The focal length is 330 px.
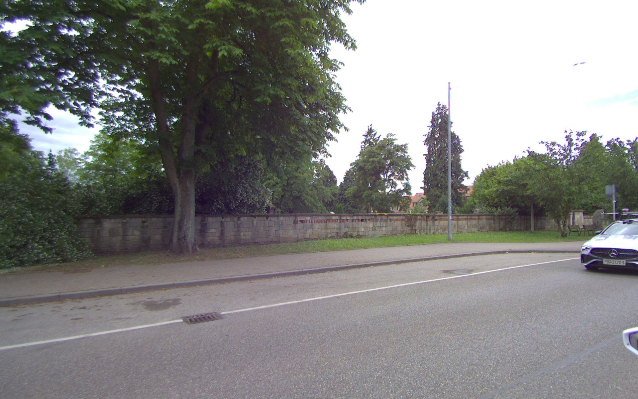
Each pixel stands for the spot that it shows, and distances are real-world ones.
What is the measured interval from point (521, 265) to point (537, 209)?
2429cm

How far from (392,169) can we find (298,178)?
27896mm

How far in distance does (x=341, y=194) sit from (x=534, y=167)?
165 ft

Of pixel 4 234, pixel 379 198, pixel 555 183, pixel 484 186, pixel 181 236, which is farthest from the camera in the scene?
pixel 379 198

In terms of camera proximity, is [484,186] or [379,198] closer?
[484,186]

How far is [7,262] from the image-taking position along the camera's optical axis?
873 centimetres

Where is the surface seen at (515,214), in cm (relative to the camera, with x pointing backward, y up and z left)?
(-2859, -108, -1696)

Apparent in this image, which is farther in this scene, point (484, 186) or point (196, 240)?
point (484, 186)

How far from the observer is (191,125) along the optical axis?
1203 cm

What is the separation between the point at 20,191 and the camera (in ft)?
29.9

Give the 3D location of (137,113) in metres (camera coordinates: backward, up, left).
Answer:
(-13.73, 3.55, 7.72)

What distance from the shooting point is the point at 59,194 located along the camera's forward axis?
9.83 m

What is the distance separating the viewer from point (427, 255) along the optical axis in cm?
1180

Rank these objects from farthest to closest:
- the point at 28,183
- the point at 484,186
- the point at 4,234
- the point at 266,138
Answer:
the point at 484,186 → the point at 266,138 → the point at 28,183 → the point at 4,234

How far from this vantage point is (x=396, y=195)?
57.5m

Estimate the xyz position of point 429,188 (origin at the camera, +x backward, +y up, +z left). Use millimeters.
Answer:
(-54614, 2209, -18029)

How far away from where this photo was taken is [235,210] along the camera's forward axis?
594 inches

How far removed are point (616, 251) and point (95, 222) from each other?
16219 mm

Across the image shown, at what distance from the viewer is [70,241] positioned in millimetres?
10460

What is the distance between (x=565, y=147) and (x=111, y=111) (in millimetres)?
24584

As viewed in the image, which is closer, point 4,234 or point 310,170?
point 4,234

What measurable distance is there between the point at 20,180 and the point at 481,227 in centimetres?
2662

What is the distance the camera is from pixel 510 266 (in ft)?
31.3
